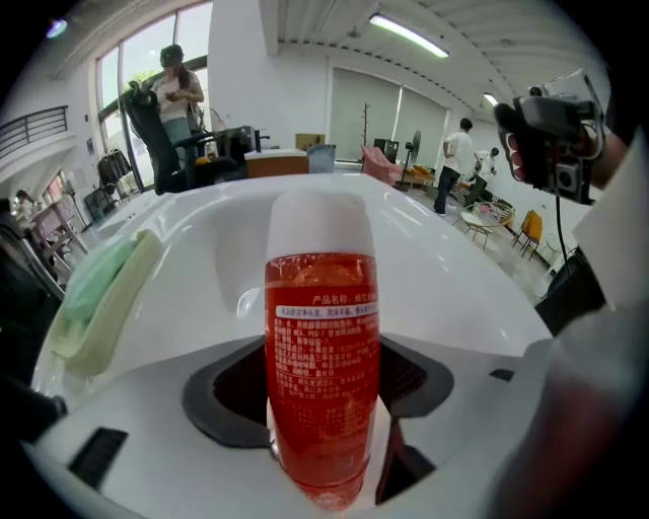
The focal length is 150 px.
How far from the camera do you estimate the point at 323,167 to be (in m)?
2.714

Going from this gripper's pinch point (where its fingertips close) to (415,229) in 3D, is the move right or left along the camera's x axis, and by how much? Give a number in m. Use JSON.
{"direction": "right", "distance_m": 0.091}

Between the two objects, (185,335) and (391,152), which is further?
(391,152)

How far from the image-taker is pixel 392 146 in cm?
274.5

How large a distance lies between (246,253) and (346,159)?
3923 millimetres

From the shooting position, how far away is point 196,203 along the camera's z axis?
0.172m

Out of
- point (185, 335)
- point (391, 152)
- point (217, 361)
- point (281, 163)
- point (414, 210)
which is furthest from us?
point (391, 152)

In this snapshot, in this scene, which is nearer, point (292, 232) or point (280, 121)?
point (292, 232)

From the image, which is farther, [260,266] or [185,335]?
[260,266]

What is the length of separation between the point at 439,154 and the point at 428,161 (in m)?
0.447

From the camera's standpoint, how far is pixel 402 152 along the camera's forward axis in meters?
3.239

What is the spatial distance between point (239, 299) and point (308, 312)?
16.2cm

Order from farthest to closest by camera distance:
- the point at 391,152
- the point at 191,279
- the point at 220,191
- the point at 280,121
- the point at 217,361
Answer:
the point at 391,152, the point at 280,121, the point at 220,191, the point at 191,279, the point at 217,361

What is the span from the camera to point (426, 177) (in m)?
3.301

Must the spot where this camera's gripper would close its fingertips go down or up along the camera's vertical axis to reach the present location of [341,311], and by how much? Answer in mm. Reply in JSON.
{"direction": "up", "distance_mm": 28}

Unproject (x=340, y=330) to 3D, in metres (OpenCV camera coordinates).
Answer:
(0.010, 0.035, 0.071)

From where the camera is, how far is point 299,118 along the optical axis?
2.372 m

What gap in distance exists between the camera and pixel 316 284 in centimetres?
7.4

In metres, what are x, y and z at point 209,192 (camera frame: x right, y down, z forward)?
(-0.179, -0.110, 0.204)

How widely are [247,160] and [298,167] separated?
335 mm

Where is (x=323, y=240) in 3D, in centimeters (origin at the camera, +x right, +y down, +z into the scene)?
(0.2, -1.1, 8.1)

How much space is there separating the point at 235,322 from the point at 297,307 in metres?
0.147

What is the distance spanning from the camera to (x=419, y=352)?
2.65 inches

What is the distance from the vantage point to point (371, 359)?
7.6cm

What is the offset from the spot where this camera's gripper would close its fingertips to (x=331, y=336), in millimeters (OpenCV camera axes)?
(-3, -17, -40)

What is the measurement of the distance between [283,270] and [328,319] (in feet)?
0.115

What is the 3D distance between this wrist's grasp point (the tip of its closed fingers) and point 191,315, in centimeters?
13.0
